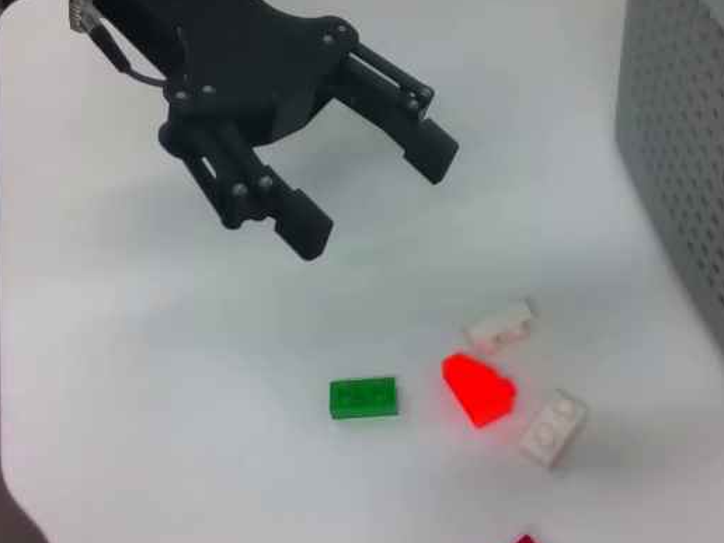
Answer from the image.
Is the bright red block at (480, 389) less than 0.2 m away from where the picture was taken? no
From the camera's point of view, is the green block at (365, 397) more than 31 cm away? yes
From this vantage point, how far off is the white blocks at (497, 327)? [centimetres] Maybe 40.6 cm.
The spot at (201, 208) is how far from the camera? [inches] The spot at (201, 208) sits about 19.4 in away.
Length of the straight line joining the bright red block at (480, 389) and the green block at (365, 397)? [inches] About 2.1 in, straight-line.
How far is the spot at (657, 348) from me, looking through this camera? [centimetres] It's roughly 40.0 cm from the lens.
